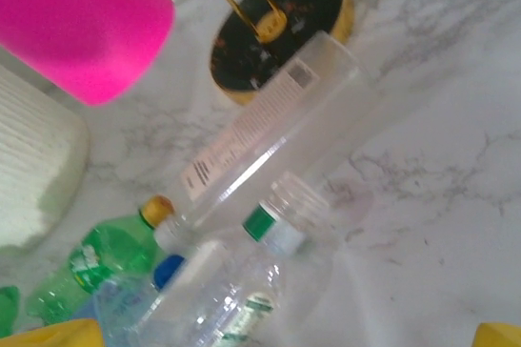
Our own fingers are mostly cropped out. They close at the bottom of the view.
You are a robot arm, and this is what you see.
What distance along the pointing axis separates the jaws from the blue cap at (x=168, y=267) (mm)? 167 mm
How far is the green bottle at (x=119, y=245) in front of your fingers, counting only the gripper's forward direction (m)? 0.198 m
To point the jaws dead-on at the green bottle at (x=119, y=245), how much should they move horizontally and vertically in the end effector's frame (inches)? left by 5.6 in; down by 3.8 in
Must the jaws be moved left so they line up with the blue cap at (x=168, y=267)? yes
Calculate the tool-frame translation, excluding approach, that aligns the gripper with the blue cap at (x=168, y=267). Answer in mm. left by 92 mm; down by 97 mm
